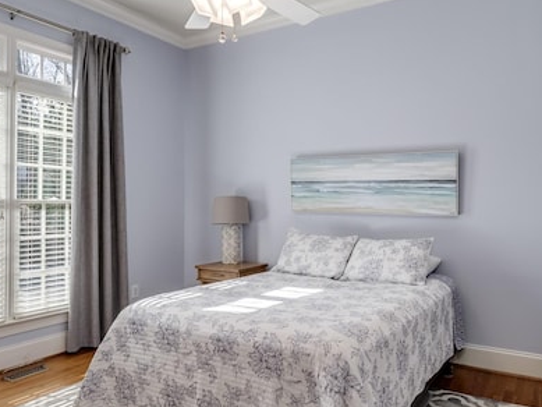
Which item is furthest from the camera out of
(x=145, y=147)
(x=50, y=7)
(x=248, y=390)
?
(x=145, y=147)

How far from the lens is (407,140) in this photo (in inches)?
142

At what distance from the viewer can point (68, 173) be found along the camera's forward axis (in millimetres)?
3923

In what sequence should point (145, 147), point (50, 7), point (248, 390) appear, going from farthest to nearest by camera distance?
point (145, 147) → point (50, 7) → point (248, 390)

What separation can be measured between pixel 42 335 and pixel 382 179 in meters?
2.93

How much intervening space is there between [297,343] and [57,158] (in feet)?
9.24

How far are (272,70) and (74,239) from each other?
227 centimetres

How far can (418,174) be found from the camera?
3.48m

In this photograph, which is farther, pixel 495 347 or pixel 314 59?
pixel 314 59

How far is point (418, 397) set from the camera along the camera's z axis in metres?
2.55

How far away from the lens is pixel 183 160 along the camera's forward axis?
4.97 meters

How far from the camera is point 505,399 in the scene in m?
2.80

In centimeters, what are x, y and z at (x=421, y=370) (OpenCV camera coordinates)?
(81, 89, 246)

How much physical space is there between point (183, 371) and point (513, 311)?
233cm

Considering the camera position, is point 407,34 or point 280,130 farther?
point 280,130

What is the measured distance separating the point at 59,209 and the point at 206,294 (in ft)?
5.94

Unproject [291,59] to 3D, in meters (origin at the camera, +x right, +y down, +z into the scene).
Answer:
(0.20, -1.32, 4.22)

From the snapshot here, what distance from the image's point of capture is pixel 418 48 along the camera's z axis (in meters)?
3.56

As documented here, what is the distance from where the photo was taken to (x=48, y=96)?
375 cm

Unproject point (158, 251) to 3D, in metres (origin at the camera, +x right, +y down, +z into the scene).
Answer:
(-1.12, 0.48, 4.70)

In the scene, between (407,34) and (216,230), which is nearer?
(407,34)

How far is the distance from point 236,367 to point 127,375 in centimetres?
67

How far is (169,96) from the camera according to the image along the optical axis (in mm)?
4784
